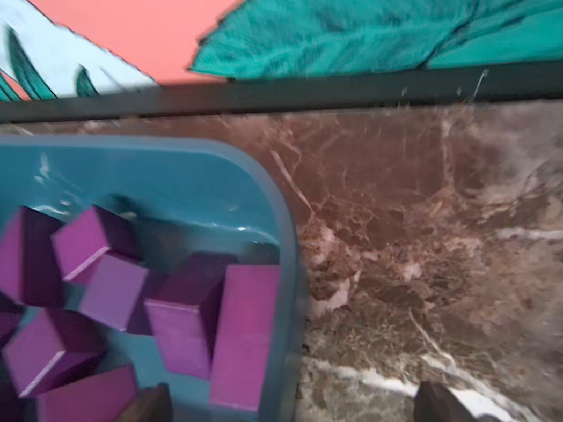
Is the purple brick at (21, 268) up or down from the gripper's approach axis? Down
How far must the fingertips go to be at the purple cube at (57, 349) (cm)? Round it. ~14 cm
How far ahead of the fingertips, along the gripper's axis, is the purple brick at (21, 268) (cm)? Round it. ~10 cm
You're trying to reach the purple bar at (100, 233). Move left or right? Left
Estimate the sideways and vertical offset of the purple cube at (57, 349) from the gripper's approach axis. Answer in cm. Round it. Left 11 cm, down 5 cm
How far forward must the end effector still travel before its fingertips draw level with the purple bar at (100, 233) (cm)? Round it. ~10 cm
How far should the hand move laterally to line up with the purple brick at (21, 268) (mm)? Left 151 mm
